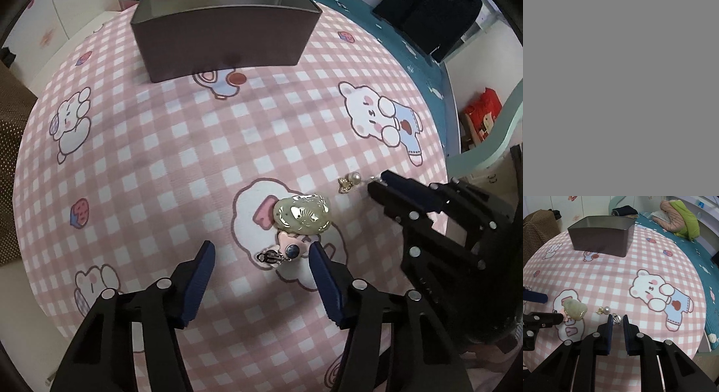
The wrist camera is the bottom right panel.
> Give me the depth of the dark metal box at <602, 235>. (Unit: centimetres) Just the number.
15.6
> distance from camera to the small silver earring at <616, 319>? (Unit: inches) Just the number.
5.2
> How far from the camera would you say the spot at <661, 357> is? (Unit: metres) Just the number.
0.062
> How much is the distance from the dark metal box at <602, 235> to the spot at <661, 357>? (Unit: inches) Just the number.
8.2
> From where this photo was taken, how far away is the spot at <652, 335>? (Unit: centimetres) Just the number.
12.4
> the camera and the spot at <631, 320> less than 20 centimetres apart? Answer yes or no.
Yes
